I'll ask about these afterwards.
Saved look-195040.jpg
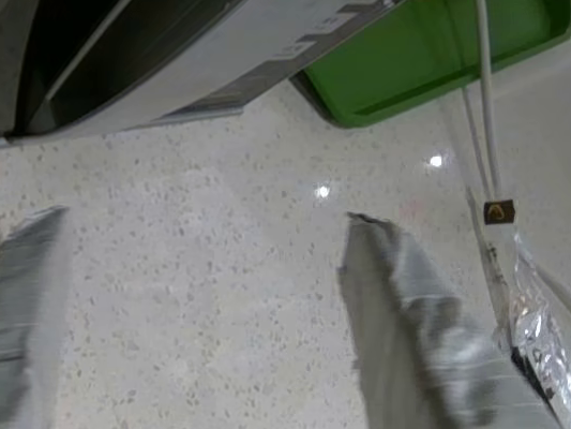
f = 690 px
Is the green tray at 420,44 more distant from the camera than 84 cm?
No.
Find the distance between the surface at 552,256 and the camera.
About 58.5 cm.
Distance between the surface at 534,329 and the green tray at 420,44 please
About 21.8 cm, straight-line.
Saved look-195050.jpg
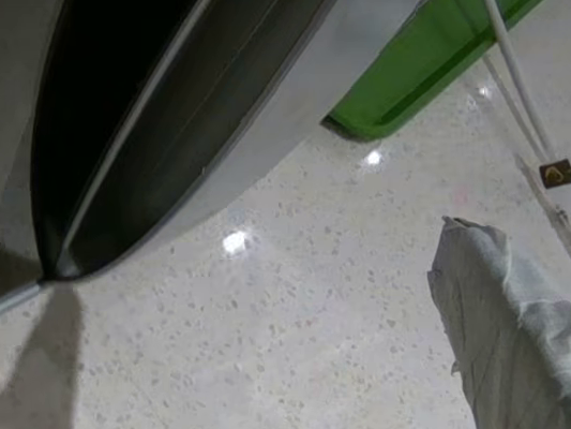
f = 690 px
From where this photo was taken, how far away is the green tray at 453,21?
Maybe 54.1 cm.
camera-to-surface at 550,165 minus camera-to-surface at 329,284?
12.0 cm, approximately.
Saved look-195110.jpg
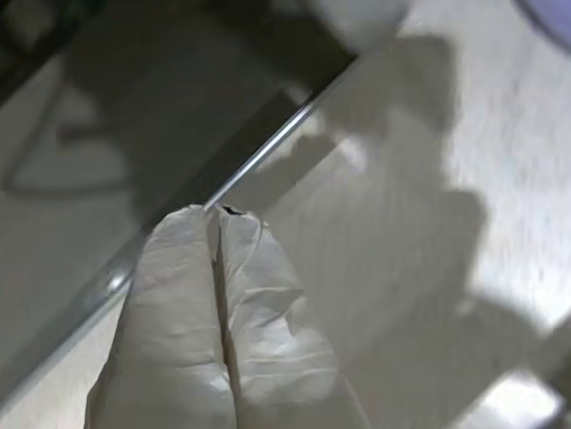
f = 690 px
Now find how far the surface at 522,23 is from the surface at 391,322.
approx 16.4 cm
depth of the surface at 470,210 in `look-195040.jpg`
I'd say 52.9 cm.
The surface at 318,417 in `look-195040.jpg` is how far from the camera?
Somewhere near 36.6 cm.
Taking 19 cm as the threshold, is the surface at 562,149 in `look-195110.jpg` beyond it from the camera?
Yes.
